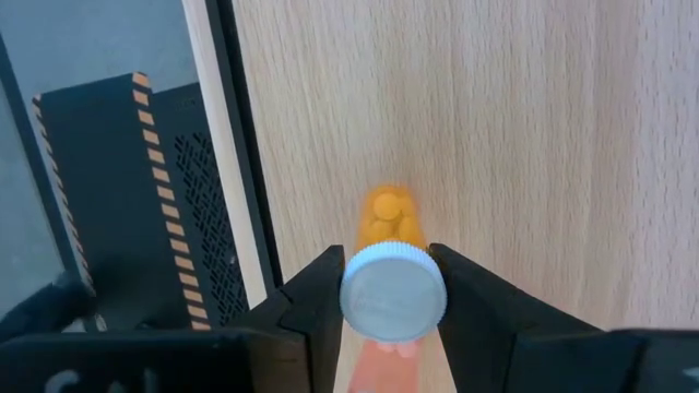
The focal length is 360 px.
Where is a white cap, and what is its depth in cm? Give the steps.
Pixel: (391, 288)
Edge pixels: (393, 241), (393, 342)
Size in pixels = 342 - 241 = 101 px
Physical size ~ 2.5 cm
Depth = focal length * physical size / size in pixels = 360 * 2.5 / 101 = 8.9 cm
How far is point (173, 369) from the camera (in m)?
0.036
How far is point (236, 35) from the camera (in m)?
0.146
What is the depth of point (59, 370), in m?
0.036
